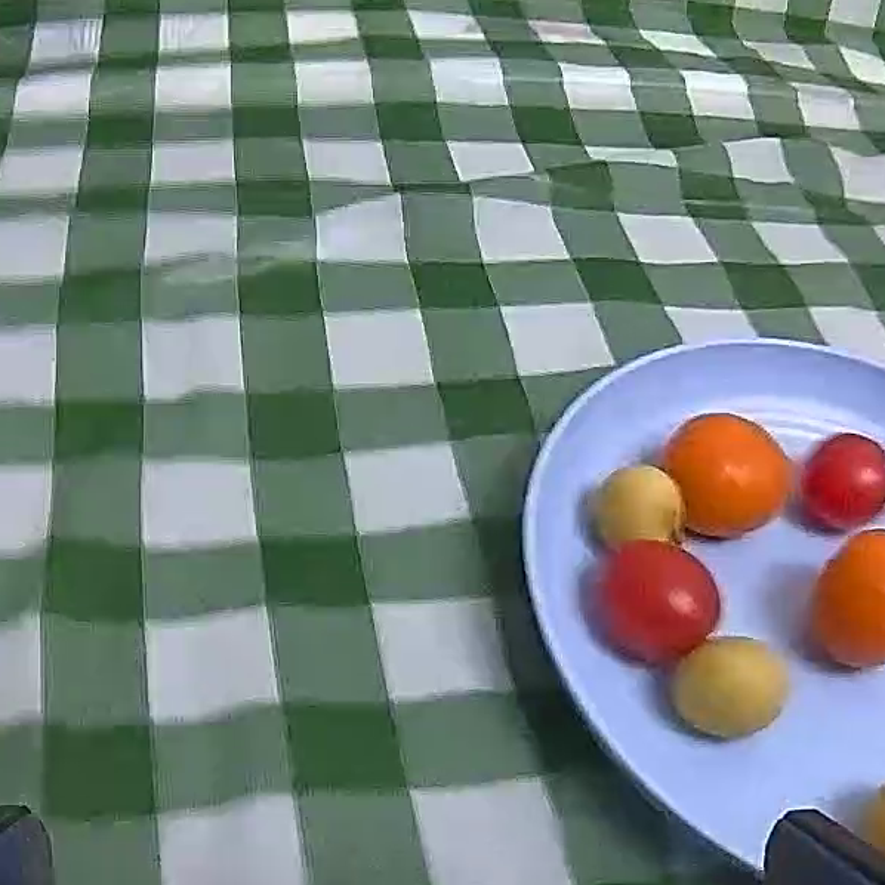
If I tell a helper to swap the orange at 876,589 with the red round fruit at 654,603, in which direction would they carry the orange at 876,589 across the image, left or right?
left

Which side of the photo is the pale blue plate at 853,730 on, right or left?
right

